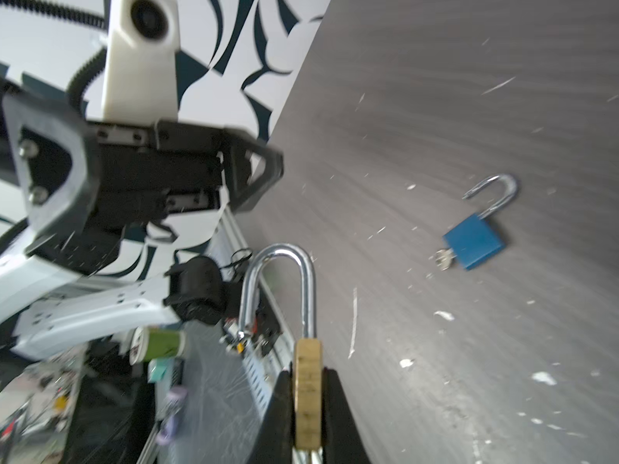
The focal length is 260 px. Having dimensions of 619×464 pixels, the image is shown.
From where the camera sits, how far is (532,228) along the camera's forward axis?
211 mm

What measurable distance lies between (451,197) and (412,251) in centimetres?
6.5

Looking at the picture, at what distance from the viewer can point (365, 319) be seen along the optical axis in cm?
30.8

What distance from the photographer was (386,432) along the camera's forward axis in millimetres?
259

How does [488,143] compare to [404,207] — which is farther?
[404,207]

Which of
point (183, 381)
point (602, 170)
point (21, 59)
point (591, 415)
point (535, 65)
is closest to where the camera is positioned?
point (591, 415)

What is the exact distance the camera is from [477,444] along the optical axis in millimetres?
205

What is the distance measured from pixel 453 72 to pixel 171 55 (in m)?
0.285

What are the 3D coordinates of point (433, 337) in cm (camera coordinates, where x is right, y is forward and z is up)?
(11.8, 24.7, -9.5)

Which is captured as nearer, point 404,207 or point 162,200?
point 162,200

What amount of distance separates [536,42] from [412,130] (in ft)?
0.397

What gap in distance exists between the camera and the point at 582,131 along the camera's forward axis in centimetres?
20.2

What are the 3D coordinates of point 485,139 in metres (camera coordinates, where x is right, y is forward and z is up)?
(0.169, 0.253, 0.083)

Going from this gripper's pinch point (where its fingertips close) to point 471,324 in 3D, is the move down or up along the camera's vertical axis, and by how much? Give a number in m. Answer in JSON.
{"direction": "down", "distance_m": 0.024}

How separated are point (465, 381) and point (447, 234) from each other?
11.9 centimetres

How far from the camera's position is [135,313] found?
1.239 feet

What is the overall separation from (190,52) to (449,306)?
0.619 meters

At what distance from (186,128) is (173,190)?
45 mm

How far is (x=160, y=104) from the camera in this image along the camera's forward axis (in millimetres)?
192

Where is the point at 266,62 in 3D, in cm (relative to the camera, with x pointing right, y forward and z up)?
(-9.9, 60.1, 36.3)

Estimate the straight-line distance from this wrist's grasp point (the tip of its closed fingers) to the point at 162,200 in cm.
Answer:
16.4

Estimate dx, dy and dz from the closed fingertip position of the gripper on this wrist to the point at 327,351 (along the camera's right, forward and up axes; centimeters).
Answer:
(2.5, 24.5, -9.5)

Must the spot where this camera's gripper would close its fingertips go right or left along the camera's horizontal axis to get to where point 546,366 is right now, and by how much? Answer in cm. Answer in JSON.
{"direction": "right", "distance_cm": 17.2}

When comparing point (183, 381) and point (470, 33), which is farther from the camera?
point (183, 381)

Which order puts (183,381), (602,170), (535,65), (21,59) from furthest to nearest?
(183,381), (21,59), (535,65), (602,170)

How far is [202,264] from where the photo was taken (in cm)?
42.0

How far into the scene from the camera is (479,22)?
0.936ft
